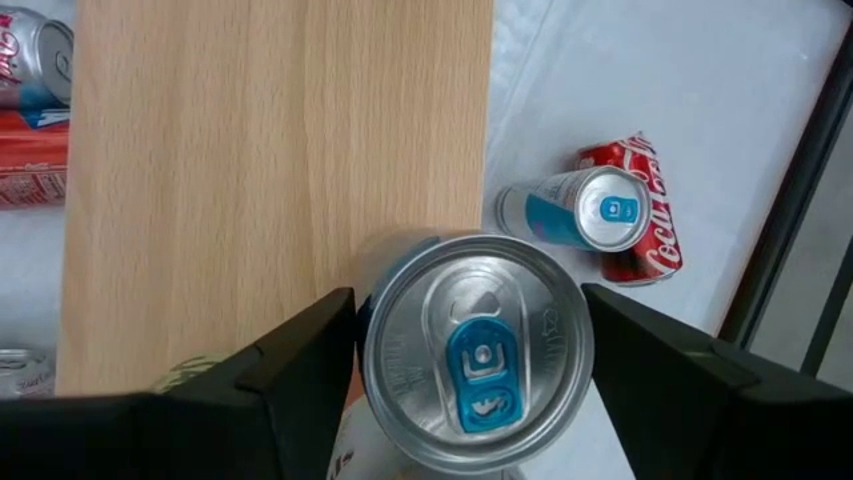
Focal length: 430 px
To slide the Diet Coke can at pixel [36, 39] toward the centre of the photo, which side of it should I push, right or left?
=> Left.
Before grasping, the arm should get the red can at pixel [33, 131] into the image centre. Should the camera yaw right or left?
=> Left.
